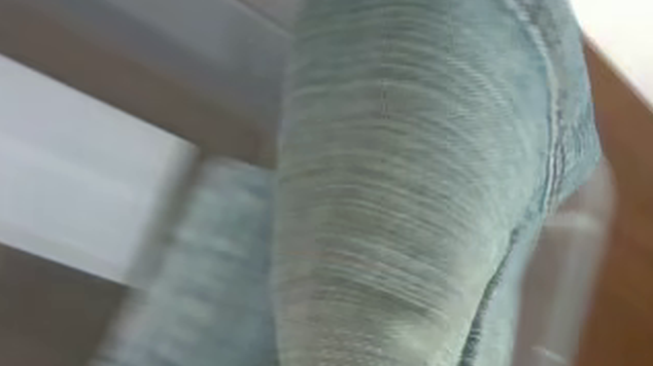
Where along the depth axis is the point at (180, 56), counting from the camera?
32.5 centimetres.
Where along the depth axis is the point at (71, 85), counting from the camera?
30.1 centimetres.
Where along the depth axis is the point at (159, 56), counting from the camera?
32.1 centimetres.
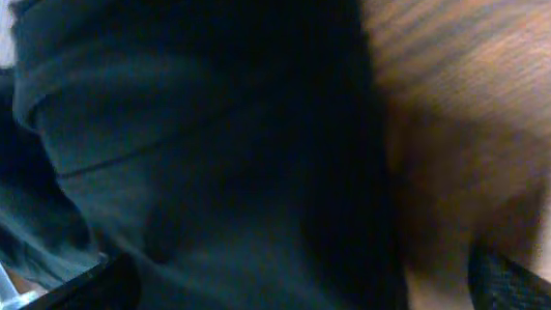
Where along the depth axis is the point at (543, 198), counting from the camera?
7.9 centimetres.
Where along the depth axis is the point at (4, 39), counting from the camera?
23.9 centimetres.
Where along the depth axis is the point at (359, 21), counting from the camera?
9.2 centimetres.
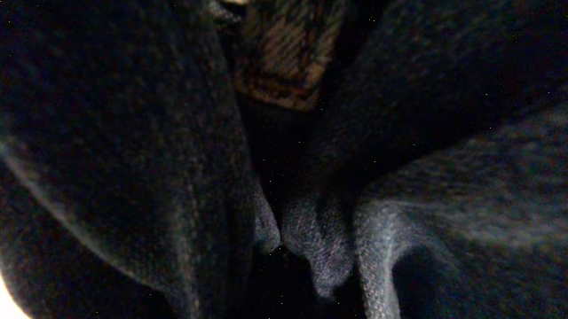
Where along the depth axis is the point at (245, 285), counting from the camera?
7.9 centimetres.
